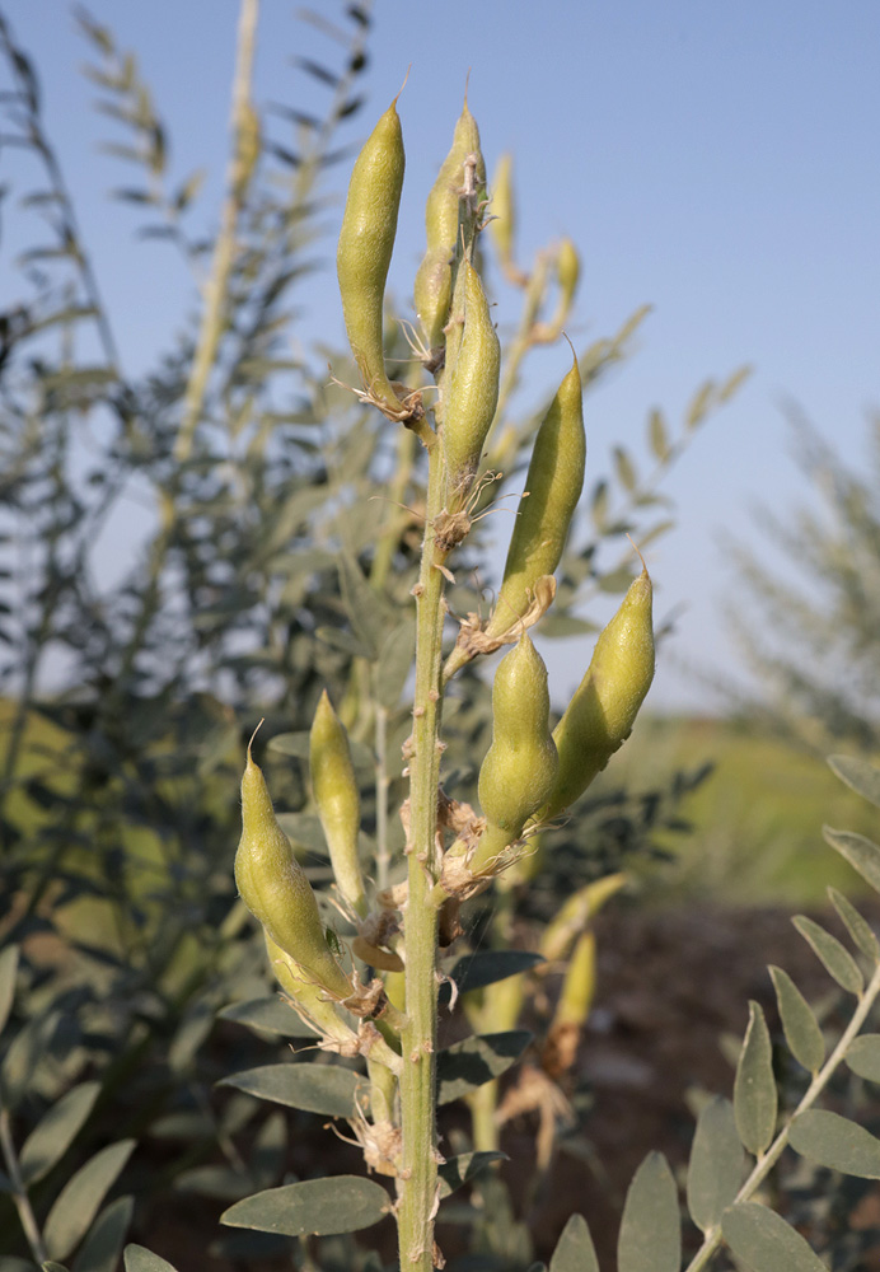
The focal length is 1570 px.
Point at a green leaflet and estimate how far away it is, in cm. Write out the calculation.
Location: (313, 1207)
Opposite edges: (220, 1216), (391, 1200)
Size in the image = √((391 − 220)² + (1216 − 1200)²) = 172 px
Actual size ≈ 1.9 cm
Depth = focal length × actual size ÷ size in the image = 1570 × 1.9 ÷ 172 = 17.3 cm
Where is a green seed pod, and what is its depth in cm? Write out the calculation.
Location: (371, 248)
Opposite edges: (364, 386), (394, 98)
Size in the image = √((394 − 364)² + (386 − 98)²) = 290 px
Actual size ≈ 3.0 cm
Depth = focal length × actual size ÷ size in the image = 1570 × 3.0 ÷ 290 = 16.2 cm
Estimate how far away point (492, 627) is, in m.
0.170
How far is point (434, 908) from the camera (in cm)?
16.4
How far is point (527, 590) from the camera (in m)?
0.170
